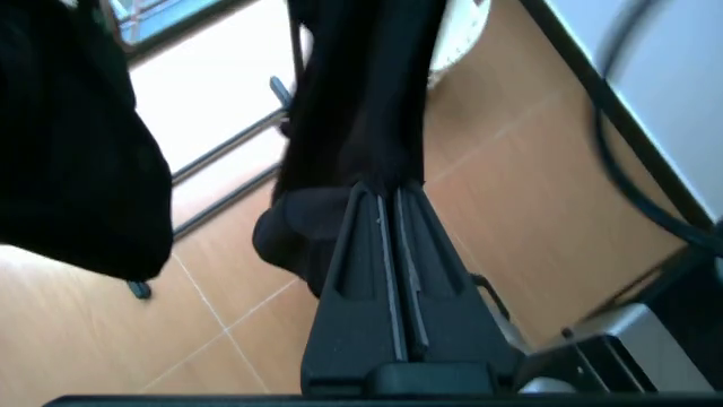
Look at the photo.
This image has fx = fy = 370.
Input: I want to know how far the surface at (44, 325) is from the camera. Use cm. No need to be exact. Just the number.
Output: 111
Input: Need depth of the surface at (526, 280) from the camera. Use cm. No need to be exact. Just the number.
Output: 130
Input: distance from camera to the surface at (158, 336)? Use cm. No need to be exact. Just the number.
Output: 114
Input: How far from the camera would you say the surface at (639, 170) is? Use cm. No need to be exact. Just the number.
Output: 140
